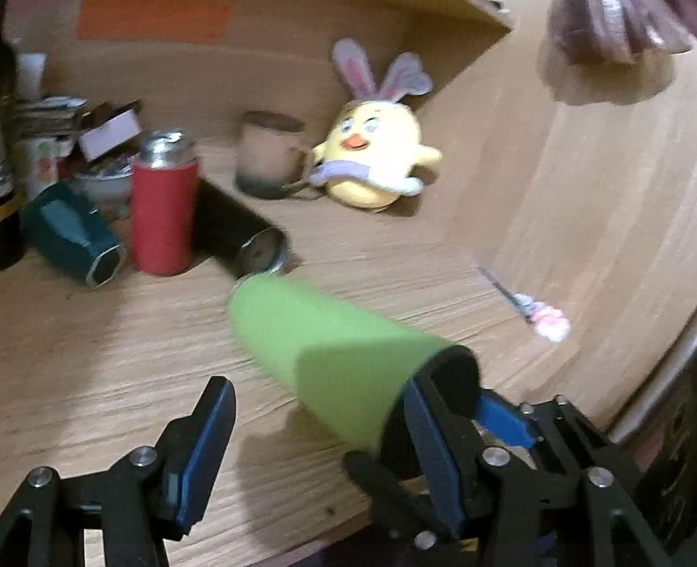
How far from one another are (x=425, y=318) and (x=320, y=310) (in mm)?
203

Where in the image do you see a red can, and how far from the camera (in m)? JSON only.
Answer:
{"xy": [162, 214], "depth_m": 0.281}

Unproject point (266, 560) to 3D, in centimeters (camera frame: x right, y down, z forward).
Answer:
(-4.0, 14.4, 15.1)

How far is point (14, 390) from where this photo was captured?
0.17m

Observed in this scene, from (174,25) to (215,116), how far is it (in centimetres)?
15.7

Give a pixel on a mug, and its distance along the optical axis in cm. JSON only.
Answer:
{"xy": [268, 165], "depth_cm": 49.4}

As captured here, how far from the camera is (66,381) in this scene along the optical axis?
0.19 metres

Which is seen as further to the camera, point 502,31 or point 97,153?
point 502,31

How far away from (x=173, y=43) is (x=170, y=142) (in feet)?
0.85

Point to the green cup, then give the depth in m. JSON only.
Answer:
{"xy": [329, 347], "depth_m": 0.178}

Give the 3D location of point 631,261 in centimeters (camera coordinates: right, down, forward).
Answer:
(34.5, -2.8, 35.5)

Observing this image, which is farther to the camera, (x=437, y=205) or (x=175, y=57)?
(x=437, y=205)

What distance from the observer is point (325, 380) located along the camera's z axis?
171 mm

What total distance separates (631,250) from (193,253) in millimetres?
505

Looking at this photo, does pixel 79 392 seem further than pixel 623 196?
No

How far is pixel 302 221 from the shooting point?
0.50 meters

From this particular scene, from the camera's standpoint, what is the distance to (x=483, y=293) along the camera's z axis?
47.2 centimetres

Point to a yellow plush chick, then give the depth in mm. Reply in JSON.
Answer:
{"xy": [374, 153], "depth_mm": 520}

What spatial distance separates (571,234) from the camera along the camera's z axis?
41.7 centimetres

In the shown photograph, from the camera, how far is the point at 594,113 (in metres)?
0.35

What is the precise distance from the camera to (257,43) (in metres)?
0.45

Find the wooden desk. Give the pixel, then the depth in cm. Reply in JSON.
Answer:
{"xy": [50, 353], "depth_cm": 20.3}
